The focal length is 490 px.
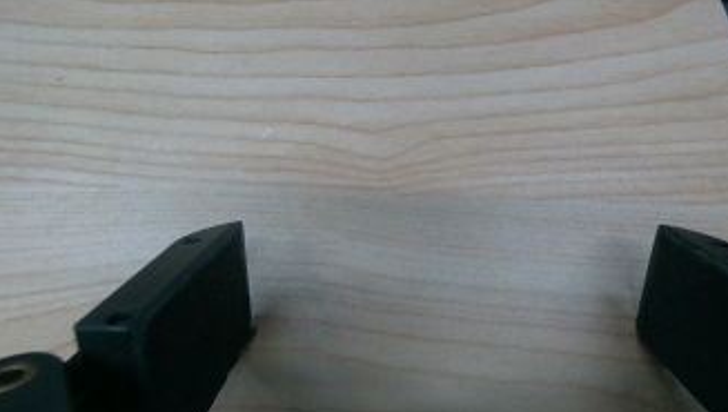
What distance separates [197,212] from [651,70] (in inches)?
4.98

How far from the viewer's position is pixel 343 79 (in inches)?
5.34

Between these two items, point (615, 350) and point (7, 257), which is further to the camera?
point (7, 257)

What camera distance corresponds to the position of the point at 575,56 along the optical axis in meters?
0.135

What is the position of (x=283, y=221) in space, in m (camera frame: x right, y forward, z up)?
(-0.018, 0.114, -0.004)

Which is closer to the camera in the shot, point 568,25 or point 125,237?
point 125,237

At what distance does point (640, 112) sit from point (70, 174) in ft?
0.481

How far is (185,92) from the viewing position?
0.448 feet

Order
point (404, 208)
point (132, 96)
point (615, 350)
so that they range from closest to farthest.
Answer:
point (615, 350) → point (404, 208) → point (132, 96)

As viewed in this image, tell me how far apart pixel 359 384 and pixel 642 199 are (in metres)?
0.078

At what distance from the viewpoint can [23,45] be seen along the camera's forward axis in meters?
0.150

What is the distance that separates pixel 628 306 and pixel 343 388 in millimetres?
62

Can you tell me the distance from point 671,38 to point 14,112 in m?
0.184

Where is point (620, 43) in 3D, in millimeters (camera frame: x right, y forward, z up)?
(74, 137, 47)

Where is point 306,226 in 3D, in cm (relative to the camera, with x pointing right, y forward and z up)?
(-1.3, 11.3, -0.5)

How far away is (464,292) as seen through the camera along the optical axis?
0.335 ft

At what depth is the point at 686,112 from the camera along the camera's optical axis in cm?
12.3

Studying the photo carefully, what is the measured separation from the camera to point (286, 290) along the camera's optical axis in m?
0.105

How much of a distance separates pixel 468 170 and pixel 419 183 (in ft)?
0.042

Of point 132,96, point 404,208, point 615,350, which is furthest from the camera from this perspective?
point 132,96

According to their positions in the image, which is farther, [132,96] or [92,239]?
[132,96]

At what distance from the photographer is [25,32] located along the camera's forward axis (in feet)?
0.502

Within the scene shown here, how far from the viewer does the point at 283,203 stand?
117 mm
